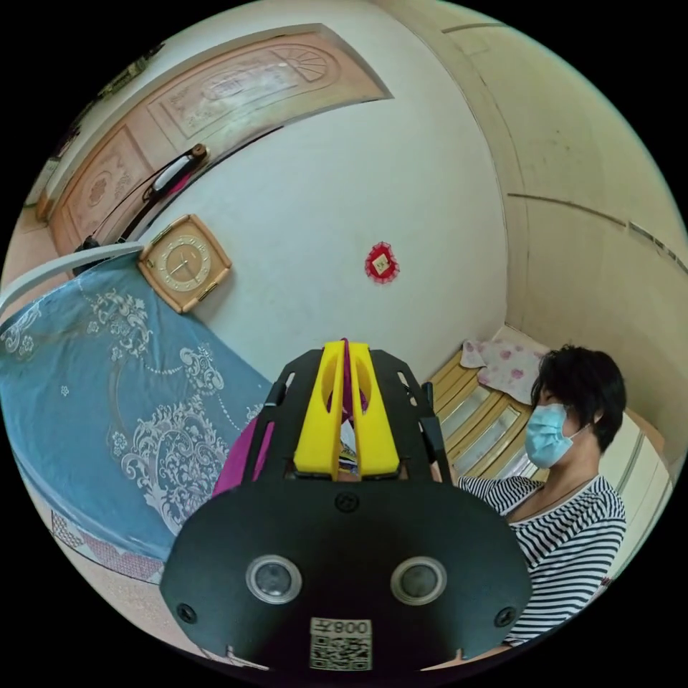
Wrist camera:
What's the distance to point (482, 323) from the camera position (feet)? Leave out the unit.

11.9

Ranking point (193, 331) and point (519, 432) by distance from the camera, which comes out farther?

point (519, 432)

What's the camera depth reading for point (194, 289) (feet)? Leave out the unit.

4.5

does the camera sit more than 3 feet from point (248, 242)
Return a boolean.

true

